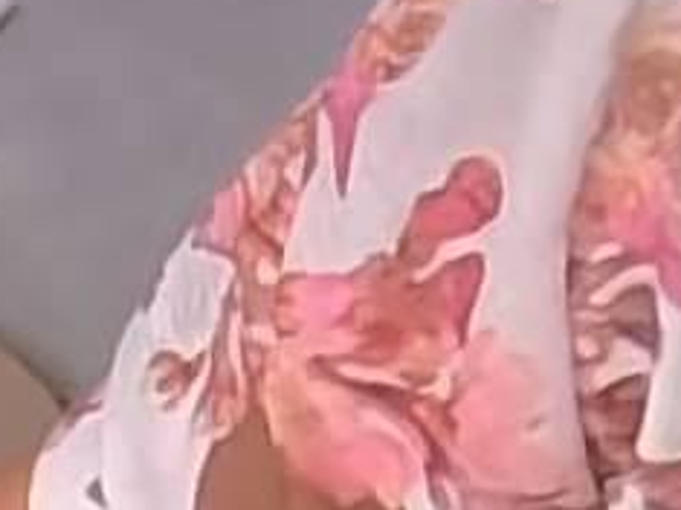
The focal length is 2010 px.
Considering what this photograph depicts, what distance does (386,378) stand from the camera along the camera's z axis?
0.948 feet

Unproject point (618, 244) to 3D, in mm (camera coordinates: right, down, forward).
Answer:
(35, -1, 259)

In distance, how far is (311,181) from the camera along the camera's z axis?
301mm

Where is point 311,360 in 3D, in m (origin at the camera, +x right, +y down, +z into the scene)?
(-0.004, 0.015, 0.288)

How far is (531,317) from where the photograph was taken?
0.266m

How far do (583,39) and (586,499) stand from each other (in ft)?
0.218

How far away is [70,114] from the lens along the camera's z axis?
4.029 feet

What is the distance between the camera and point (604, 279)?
0.859ft

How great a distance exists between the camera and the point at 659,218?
0.255 metres

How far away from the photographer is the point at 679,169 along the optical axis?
9.84 inches

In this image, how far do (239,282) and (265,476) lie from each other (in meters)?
0.031

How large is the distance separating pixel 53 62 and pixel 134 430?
929mm

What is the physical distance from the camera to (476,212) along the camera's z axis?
0.281 meters

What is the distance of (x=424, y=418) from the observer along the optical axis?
289 millimetres

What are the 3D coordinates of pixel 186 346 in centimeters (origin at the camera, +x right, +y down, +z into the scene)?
(-2.5, 1.5, 32.3)
